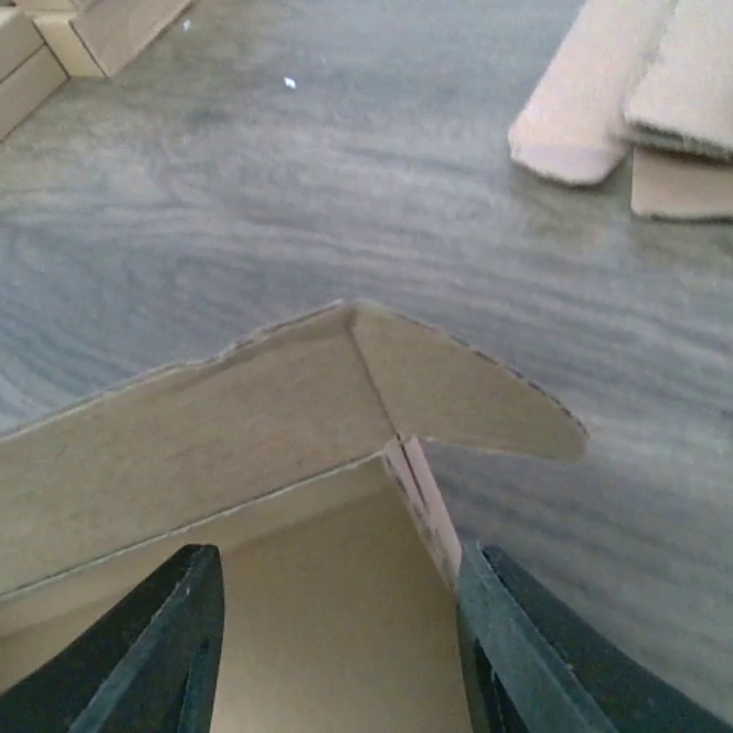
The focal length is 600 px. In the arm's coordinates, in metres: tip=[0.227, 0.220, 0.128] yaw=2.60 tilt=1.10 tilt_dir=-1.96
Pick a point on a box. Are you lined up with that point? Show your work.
Box: at (310, 657)
Spot straight below the gripper: (446, 687)
Gap right in the image ~ -0.043 m
Gap up in the image ~ 0.011 m
Image right, in the arm's axes = (cos(yaw), sin(yaw)) = (cos(2.60), sin(2.60)) = (-0.857, 0.516)
Image up, in the arm's axes = (-sin(yaw), cos(yaw)) = (-0.516, -0.857)
Move = gap right * image right + gap up * image up = -0.043 * (-0.857, 0.516) + 0.011 * (-0.516, -0.857) = (0.031, -0.032) m
Goal = tip + move = (0.227, 0.220) + (0.031, -0.032) = (0.258, 0.188) m
Distance to move = sqrt(0.031**2 + (-0.032)**2) = 0.045 m
Lined up (within 0.02 m)? 0.045 >= 0.02, so no
